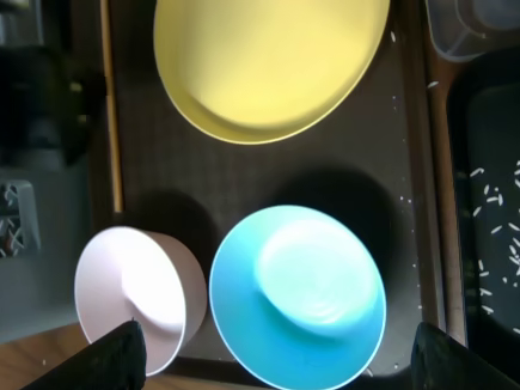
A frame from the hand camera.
- In screen terms, is the dark brown serving tray located at [140, 180] up or down from the black tray located at [493, 239]?
A. up B. down
- A. up
- Keeping the camera still, which direction would the black tray located at [493, 239] have to move to be centred left-to-right in the image? Select left or right.
A. right B. left
- B. left
- Say the robot moves its gripper 20 inches forward in the direction it's pointing. Would the fingertips end up past where they'd be level with the dark brown serving tray located at [140, 180]?
A. No B. Yes
- B. Yes
- which way would the dark brown serving tray located at [140, 180] have to go, left or right, to be in the middle of the frame horizontally?
A. left B. right
- B. right
- Look at the black tray located at [493, 239]. Is the dark brown serving tray located at [140, 180] closer to the camera than that, or farther?
A. closer B. farther
- B. farther
